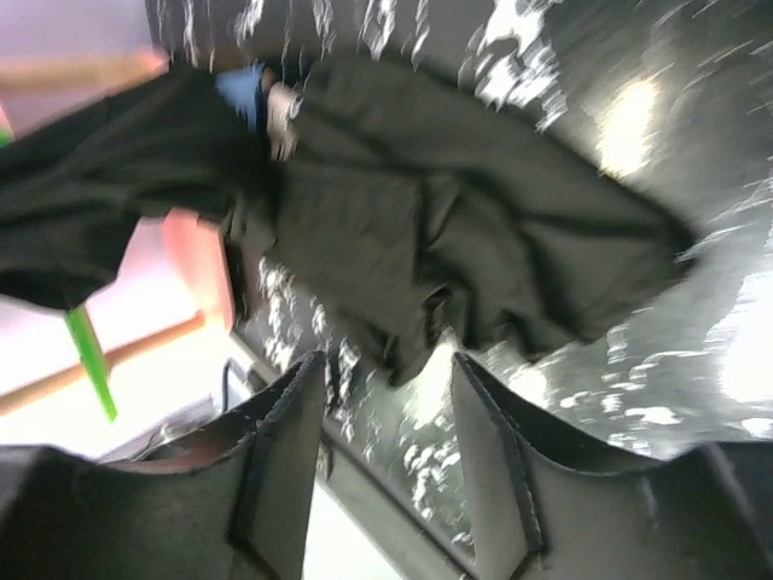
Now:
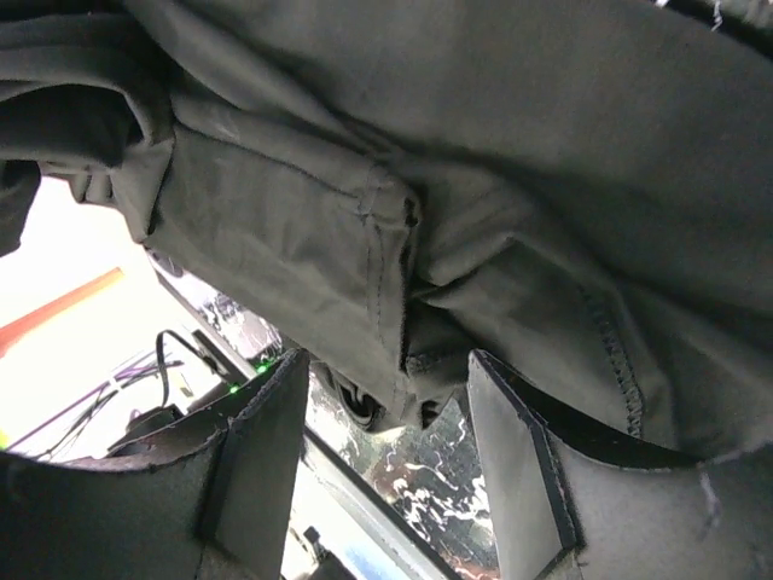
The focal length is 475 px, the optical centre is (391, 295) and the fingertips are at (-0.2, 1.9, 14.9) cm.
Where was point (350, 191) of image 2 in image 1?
[391, 192]
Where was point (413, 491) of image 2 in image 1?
[419, 455]
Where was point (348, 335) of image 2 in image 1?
[385, 286]
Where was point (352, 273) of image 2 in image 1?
[391, 234]
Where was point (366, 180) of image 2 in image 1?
[399, 185]
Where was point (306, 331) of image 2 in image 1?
[359, 294]
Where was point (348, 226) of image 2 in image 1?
[390, 210]
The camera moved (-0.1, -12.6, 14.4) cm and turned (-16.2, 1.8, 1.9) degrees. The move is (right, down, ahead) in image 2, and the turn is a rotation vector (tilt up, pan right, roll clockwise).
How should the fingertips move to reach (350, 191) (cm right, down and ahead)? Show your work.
In image 1: (391, 192)
Lens distortion: small
Corrected for the turn = (391, 192) rotated by (16.2, -1.8, -1.9) degrees = (369, 38)
Disparity in y = 38 − 191 = -153 px
Pixels from centre = 38 − 295 = -257 px
Depth = (focal length × move down − pixels from centre × move ahead) / disparity = (475 × (-12.6) − (-257) × 14.4) / (-153) = (-5985 − (-3700.8)) / (-153) = -2284.2 / (-153) = 14.9 cm
Right of the camera = (x − centre x) × depth / focal length = (350 − 391) × 14.9 / 475 = -1.3 cm
Down from the camera = (y − centre y) × depth / focal length = (191 − 295) × 14.9 / 475 = -3.3 cm
Offset = (right, down, depth) − fingertips = (-1.3, -3.3, 14.9) − (-0.2, 1.9, 14.9) = (-1.1, -5.2, 0.0) cm
Would the fingertips close on that exact spot? no
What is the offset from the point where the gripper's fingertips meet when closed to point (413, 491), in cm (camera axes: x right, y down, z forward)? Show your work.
In image 1: (419, 455)
Lens distortion: small
Corrected for the turn = (419, 455) rotated by (16.2, -1.8, -1.9) degrees = (406, 314)
Disparity in y = 314 − 491 = -177 px
Pixels from centre = 314 − 295 = 19 px
Depth = (focal length × move down − pixels from centre × move ahead) / disparity = (475 × (-12.6) − 19 × 14.4) / (-177) = (-5985 − 273.6) / (-177) = -6258.6 / (-177) = 35.4 cm
Right of the camera = (x − centre x) × depth / focal length = (413 − 391) × 35.4 / 475 = 1.6 cm
Down from the camera = (y − centre y) × depth / focal length = (491 − 295) × 35.4 / 475 = 14.6 cm
Offset = (right, down, depth) − fingertips = (1.6, 14.6, 35.4) − (-0.2, 1.9, 14.9) = (1.8, 12.7, 20.5) cm
Would the fingertips close on that exact spot? no
